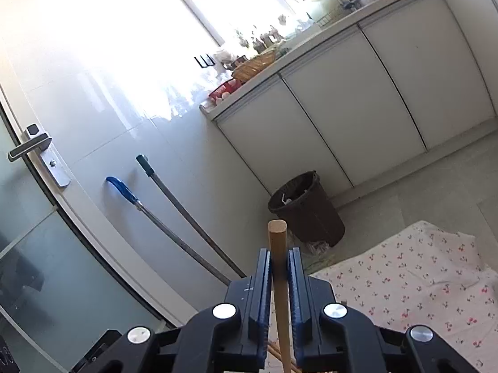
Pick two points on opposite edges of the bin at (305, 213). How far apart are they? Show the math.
Physical span ≈ 32.8 cm
Edge pixels: (287, 181), (320, 243)
Span in pixels = √((320 - 287)² + (243 - 181)²) = 70 px
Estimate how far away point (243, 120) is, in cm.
125.8
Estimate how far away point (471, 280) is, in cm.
38.6
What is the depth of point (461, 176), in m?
0.977
